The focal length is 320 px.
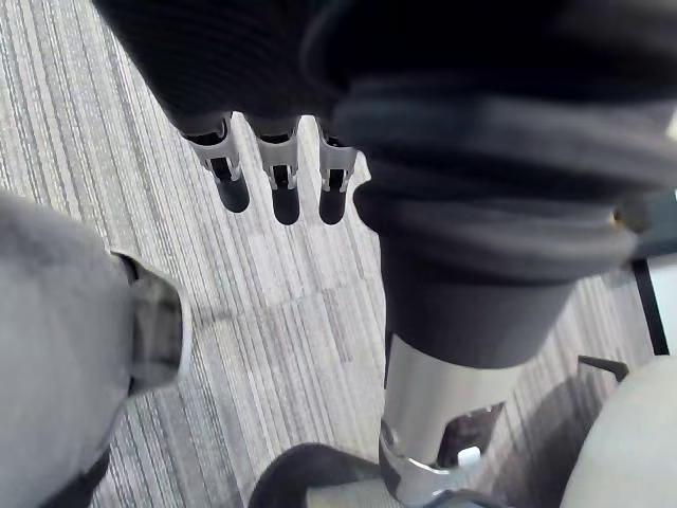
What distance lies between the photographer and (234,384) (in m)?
0.387

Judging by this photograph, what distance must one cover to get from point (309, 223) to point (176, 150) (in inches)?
7.53

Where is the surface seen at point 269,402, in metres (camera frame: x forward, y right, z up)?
(0.406, -0.098, -0.175)

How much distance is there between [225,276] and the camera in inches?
15.80

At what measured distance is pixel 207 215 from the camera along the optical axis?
0.402 m

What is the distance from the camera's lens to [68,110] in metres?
0.339

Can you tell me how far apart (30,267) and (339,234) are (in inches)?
16.21

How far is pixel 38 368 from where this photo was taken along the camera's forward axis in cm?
10.2

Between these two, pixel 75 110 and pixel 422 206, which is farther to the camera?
pixel 75 110

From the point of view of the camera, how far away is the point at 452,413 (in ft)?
0.274

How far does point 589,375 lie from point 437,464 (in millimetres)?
1056

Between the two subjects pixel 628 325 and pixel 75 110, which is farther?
pixel 628 325

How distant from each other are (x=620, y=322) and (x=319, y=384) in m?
1.127

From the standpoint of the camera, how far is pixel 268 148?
126 millimetres

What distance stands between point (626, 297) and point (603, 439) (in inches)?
30.48

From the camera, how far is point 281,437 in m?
0.408

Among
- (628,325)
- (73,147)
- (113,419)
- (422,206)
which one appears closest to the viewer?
(422,206)

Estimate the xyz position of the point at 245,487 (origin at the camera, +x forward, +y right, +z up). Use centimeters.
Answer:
(37.7, -11.8, -26.1)

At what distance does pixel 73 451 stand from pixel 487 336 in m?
0.144

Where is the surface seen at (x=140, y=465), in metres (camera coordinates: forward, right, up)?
(0.326, -0.210, -0.204)

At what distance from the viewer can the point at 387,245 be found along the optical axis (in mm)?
70

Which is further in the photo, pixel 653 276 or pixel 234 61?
pixel 653 276

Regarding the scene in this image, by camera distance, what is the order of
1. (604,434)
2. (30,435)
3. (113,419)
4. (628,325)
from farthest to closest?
1. (628,325)
2. (604,434)
3. (113,419)
4. (30,435)
